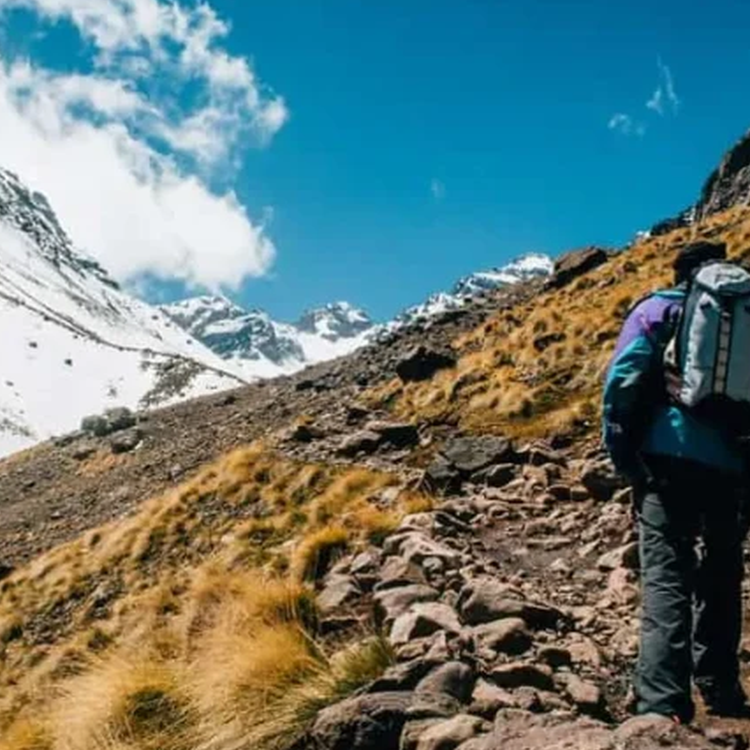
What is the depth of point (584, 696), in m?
5.326
